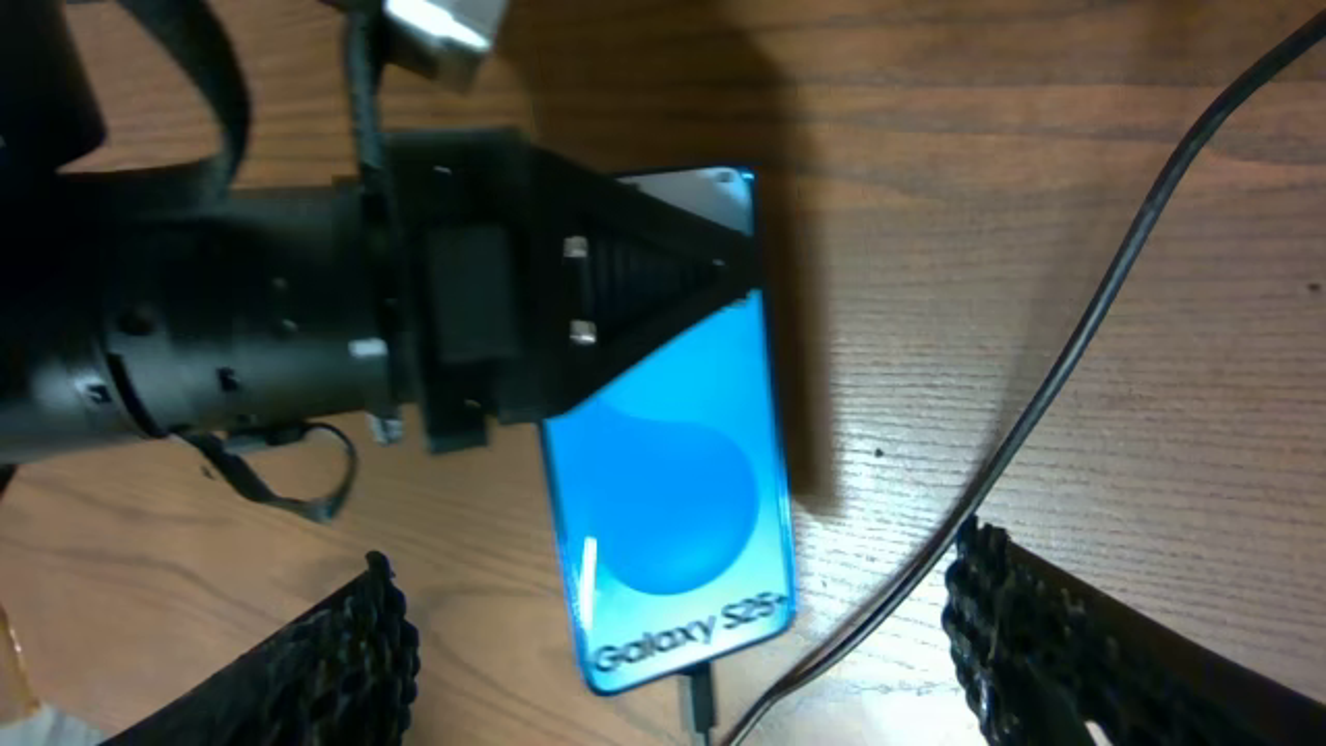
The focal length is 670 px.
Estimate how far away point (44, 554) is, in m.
0.600
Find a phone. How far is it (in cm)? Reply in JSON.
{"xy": [666, 463], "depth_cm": 20.5}
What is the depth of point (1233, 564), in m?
0.205
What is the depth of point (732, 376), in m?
0.207
